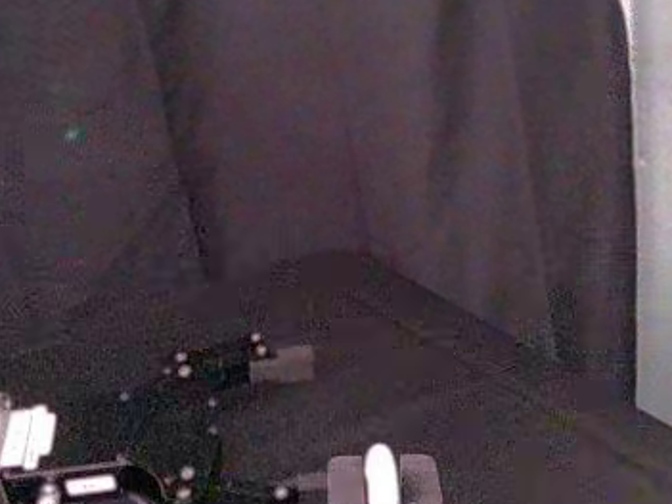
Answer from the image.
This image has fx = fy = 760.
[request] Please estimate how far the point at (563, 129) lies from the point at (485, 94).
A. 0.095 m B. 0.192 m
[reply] A. 0.095 m
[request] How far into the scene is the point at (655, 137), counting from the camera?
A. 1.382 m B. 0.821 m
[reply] B. 0.821 m
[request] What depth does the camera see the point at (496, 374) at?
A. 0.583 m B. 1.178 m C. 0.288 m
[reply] A. 0.583 m
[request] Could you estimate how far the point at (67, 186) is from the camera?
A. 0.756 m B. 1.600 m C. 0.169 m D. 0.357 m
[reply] A. 0.756 m
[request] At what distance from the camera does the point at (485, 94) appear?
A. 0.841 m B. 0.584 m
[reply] A. 0.841 m
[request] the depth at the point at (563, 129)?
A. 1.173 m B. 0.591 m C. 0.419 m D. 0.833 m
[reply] D. 0.833 m
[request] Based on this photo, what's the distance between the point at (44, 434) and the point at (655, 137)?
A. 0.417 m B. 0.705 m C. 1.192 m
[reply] B. 0.705 m
